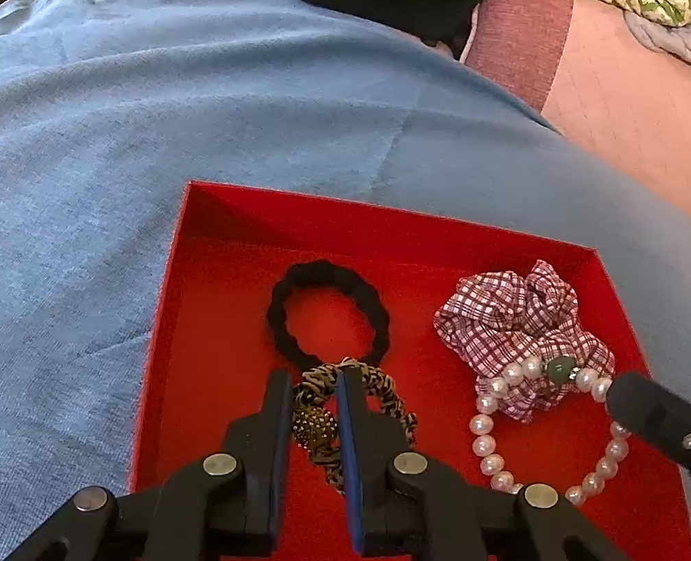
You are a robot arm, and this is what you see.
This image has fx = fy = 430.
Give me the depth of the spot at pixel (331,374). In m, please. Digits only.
0.131

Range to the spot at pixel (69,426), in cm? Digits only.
12.7

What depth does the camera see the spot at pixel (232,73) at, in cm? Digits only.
28.6

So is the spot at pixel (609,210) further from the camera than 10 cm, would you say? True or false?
true

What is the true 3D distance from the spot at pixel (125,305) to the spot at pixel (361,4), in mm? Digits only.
448

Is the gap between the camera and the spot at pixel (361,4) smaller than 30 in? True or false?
true

